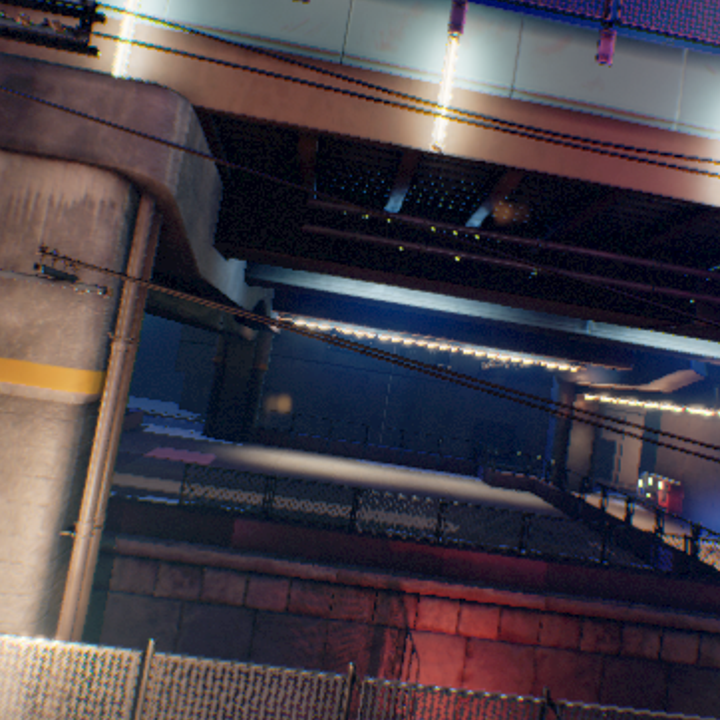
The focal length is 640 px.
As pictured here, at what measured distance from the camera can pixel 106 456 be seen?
946cm

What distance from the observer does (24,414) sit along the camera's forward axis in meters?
8.90

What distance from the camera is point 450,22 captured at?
32.5ft

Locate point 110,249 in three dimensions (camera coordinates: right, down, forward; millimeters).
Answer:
(-3521, -1591, 9024)

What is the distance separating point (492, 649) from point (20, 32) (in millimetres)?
18162

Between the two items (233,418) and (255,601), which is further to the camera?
(233,418)

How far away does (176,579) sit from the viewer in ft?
58.8

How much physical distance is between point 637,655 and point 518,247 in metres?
13.0

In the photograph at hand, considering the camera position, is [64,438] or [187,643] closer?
[64,438]

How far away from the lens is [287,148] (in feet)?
37.5

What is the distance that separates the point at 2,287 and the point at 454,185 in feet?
25.5

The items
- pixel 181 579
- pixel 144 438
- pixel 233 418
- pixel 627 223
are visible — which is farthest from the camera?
pixel 233 418

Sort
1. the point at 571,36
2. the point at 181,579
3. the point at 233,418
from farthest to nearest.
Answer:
1. the point at 233,418
2. the point at 181,579
3. the point at 571,36

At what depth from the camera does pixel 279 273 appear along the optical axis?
18622mm

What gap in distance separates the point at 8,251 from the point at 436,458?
1348 inches

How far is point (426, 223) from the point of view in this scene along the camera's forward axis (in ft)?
42.8

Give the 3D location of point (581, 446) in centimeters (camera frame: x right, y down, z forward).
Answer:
(1422, 540, 4071)

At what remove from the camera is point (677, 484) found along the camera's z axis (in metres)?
36.4

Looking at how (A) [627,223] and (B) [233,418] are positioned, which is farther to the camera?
(B) [233,418]

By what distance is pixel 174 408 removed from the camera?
2133 inches

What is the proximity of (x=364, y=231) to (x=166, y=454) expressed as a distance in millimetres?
21550

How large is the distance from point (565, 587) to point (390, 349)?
3350 centimetres

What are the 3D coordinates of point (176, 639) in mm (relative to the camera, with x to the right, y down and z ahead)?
(-4983, 7530, 17987)
